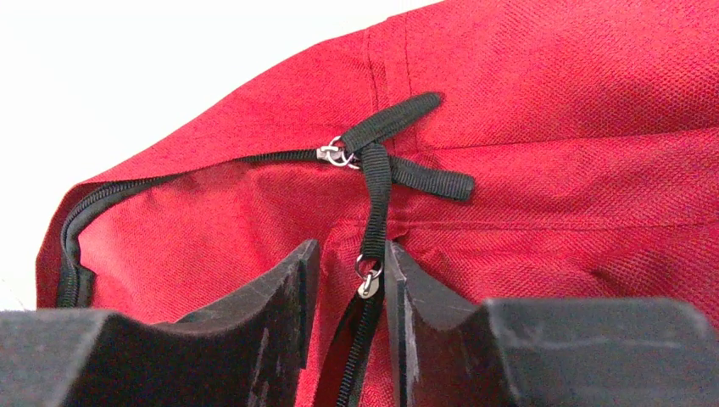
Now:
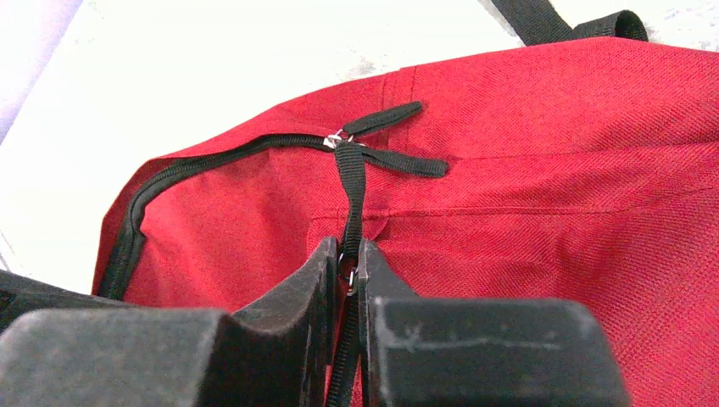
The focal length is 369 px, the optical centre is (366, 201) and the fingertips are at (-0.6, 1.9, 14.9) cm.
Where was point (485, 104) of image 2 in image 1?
[506, 67]
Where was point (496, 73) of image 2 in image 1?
[519, 14]
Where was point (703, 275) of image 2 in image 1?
out of view
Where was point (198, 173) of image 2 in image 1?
[143, 190]
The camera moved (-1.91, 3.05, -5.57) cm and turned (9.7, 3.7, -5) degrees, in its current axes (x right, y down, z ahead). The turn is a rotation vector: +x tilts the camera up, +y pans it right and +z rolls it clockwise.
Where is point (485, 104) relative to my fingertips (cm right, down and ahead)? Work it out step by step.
In image 1: (506, 67)
Lens distortion: small
With the camera's turn undone = (506, 67) rotated by (-9.7, -3.7, 5) degrees = (482, 147)
Parallax in y = 147 − 104 = 43 px
Pixels from centre = 147 − 201 = -54 px
Depth = (focal length × move down − pixels from centre × move ahead) / parallax = (369 × 3.05 − (-54) × (-5.57)) / 43 = (1125.45 − 300.78) / 43 = 824.67 / 43 = 19.2 cm
Right of the camera = (x − centre x) × depth / focal length = (485 − 366) × 19.2 / 369 = 6.2 cm
Down from the camera = (y − centre y) × depth / focal length = (104 − 201) × 19.2 / 369 = -5.0 cm
From the fingertips = (right, down, depth) − fingertips = (6.2, -5.0, 19.2) − (-0.6, 1.9, 14.9) = (6.8, -6.9, 4.3) cm
If I closed now, would that point be between the fingertips? no
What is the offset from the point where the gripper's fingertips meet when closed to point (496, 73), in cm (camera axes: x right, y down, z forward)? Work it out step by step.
In image 1: (519, 14)
Lens distortion: small
With the camera's turn undone = (519, 14) rotated by (-9.7, -3.7, 5) degrees = (495, 102)
Parallax in y = 102 − 73 = 29 px
Pixels from centre = 102 − 201 = -99 px
Depth = (focal length × move down − pixels from centre × move ahead) / parallax = (369 × 3.05 − (-99) × (-5.57)) / 29 = (1125.45 − 551.43) / 29 = 574.02 / 29 = 19.8 cm
Right of the camera = (x − centre x) × depth / focal length = (496 − 366) × 19.8 / 369 = 7.0 cm
Down from the camera = (y − centre y) × depth / focal length = (73 − 201) × 19.8 / 369 = -6.9 cm
From the fingertips = (right, down, depth) − fingertips = (7.0, -6.9, 19.8) − (-0.6, 1.9, 14.9) = (7.6, -8.8, 4.9) cm
If I closed now, would that point be between the fingertips? no
